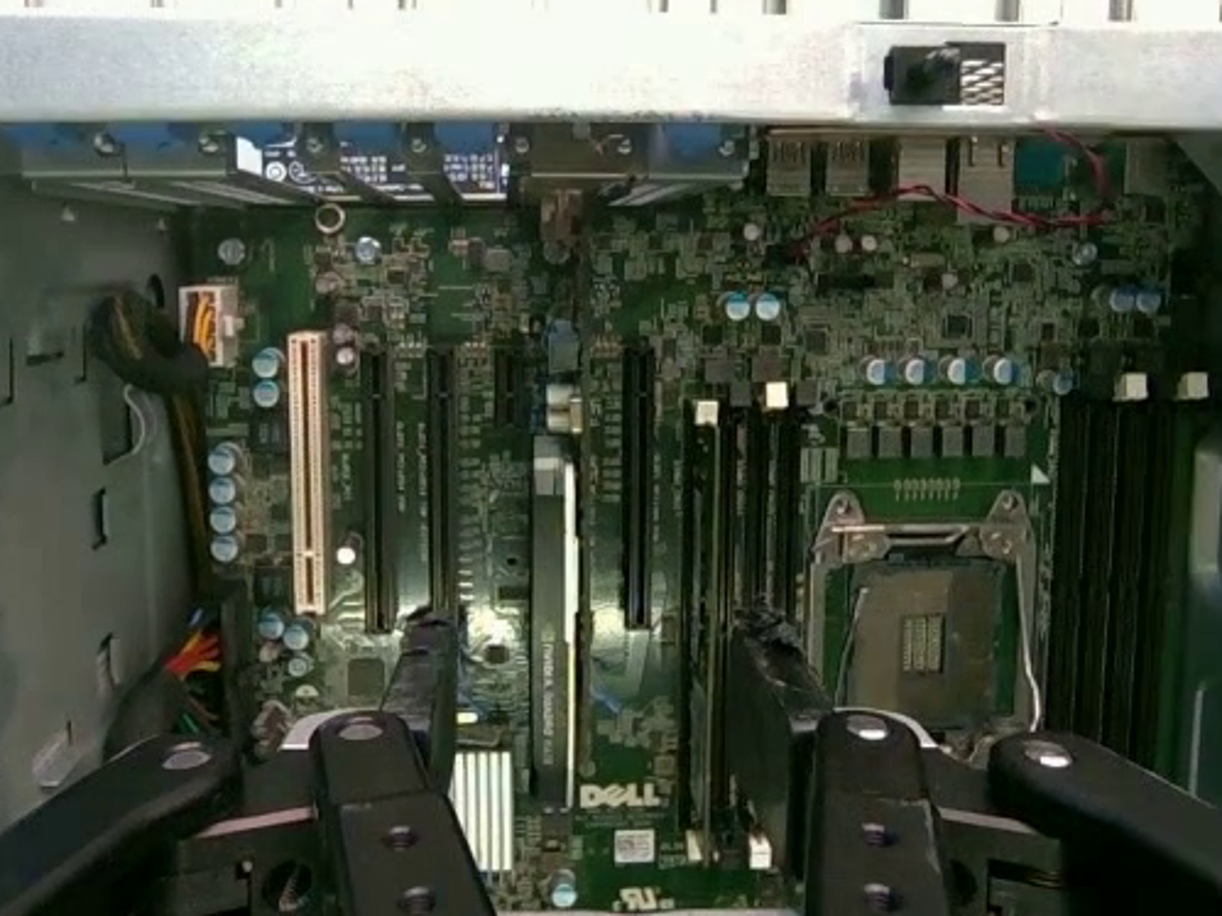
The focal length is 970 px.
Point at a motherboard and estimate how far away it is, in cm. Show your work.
Location: (439, 459)
Edge pixels: (250, 588), (1068, 478)
Apparent size = sqrt((1068 - 250)**2 + (588 - 478)**2) = 825 px
Actual size ~ 26.7 cm
Distance = focal length * actual size / apparent size = 970 * 26.7 / 825 = 31.4 cm
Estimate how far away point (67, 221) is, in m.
0.224
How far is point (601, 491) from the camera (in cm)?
30.6
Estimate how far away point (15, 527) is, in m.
0.201
